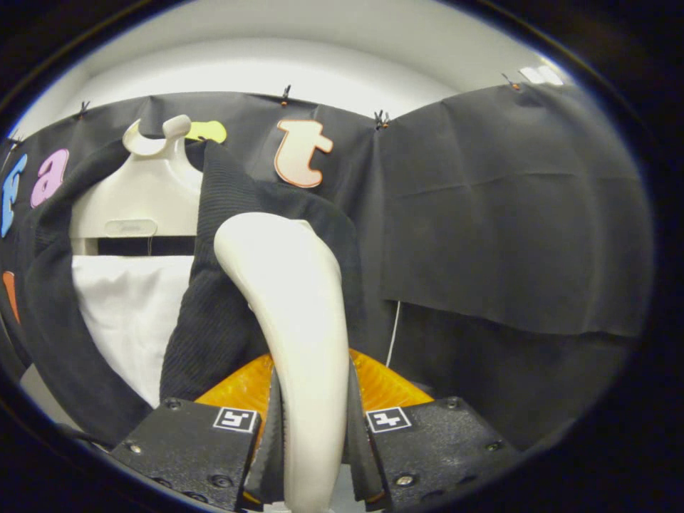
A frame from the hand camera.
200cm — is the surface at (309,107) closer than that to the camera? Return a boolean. True
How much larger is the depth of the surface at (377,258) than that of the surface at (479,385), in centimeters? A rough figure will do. 33
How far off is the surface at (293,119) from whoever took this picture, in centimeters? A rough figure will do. 64
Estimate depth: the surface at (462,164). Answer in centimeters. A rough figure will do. 48
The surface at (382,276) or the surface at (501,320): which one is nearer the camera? surface at (501,320)
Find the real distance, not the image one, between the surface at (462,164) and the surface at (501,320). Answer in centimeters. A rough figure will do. 44
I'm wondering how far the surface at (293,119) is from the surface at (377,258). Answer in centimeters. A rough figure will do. 63
